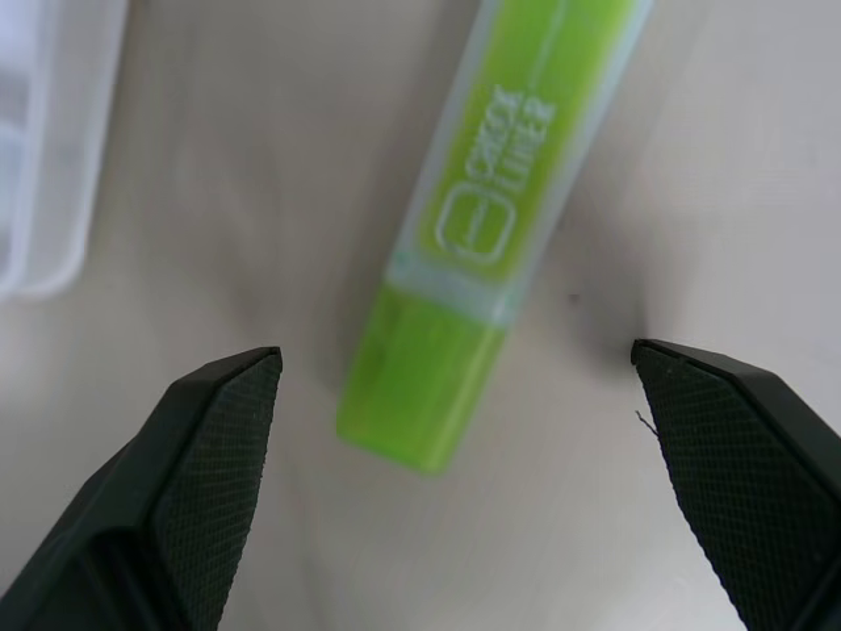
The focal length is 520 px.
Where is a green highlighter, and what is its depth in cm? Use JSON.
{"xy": [544, 62], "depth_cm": 8.0}
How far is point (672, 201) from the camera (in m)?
0.10
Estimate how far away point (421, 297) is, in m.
0.09
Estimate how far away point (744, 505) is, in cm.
6.9
